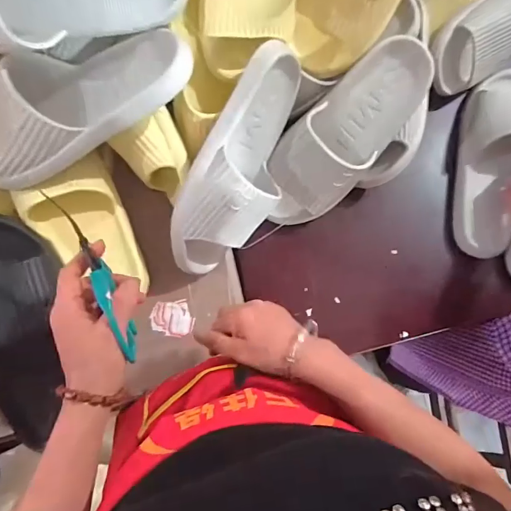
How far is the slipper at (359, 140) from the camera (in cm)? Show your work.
Opposite edges: (431, 55), (268, 218)
Actual size parallel to the image plane: about 29.0 cm
Size in the image = sqrt((431 - 268)^2 + (218 - 55)^2) = 231 px
Focal length: about 400 px
Distance from the camera = focal length * actual size / size in the image = 400 * 29.0 / 231 = 50.2 cm
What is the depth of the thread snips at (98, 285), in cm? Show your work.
Opposite edges: (43, 191), (129, 363)
Actual size parallel to the image plane: about 16.3 cm
Size in the image = sqrt((129 - 43)^2 + (363 - 191)^2) = 192 px
Distance from the camera = focal length * actual size / size in the image = 400 * 16.3 / 192 = 34.0 cm
